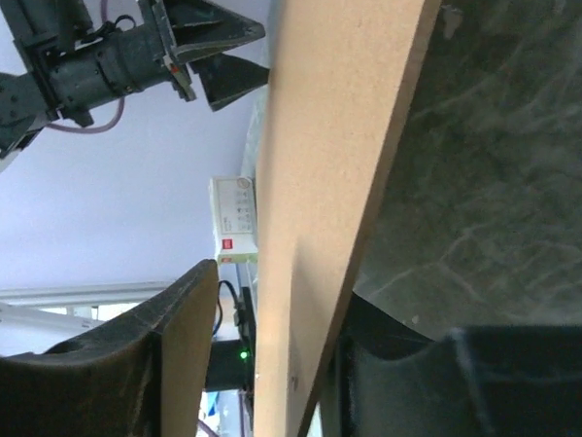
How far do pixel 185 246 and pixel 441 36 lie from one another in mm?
698

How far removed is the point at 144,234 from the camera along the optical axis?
2.499 ft

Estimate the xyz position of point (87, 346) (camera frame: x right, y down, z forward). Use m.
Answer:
(-0.035, 0.022, 0.071)

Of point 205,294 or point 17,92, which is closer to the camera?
point 205,294

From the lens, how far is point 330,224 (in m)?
0.107

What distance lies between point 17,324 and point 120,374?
480 mm

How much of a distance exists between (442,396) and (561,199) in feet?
0.381

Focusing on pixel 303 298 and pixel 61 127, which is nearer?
pixel 303 298

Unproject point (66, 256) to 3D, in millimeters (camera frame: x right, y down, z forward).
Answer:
(-417, 70, 768)

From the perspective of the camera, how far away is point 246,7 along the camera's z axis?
50.1 centimetres

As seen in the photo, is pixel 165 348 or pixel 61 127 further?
pixel 61 127

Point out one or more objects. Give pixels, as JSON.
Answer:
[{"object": "panel", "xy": [326, 129]}]

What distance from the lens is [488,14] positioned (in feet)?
0.510

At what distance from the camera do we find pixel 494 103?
0.505 feet

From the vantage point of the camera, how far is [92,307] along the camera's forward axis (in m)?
0.824

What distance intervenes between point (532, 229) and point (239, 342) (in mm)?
461

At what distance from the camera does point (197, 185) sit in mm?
695

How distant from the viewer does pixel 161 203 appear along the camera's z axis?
71.1cm
